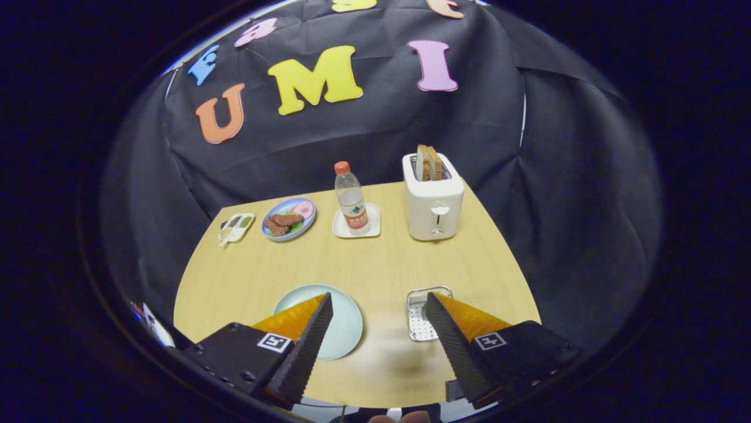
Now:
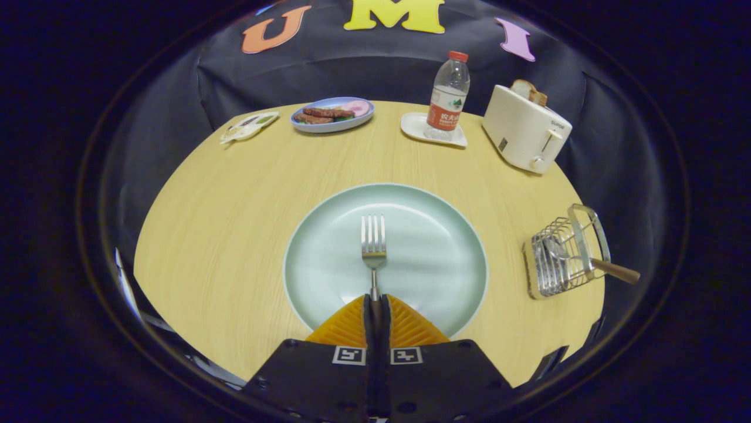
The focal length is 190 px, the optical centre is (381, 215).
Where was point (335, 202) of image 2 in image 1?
[291, 297]
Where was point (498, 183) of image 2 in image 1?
[401, 262]
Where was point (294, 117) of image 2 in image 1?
[264, 225]
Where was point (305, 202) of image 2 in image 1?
[280, 295]
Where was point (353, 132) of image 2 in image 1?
[303, 236]
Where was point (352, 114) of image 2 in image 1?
[301, 219]
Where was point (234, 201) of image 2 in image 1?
[243, 292]
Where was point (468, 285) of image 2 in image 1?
[359, 337]
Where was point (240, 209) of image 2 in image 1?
[248, 297]
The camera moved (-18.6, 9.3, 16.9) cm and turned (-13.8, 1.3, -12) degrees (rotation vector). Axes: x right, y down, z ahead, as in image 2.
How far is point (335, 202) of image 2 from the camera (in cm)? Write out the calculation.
Same point in image 1: (291, 297)
Lens distortion: too large to triangulate
Estimated depth ≈ 21.2 cm
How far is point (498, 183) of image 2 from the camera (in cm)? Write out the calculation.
Same point in image 1: (401, 262)
Lens distortion: too large to triangulate
Estimated depth ≈ 28.4 cm
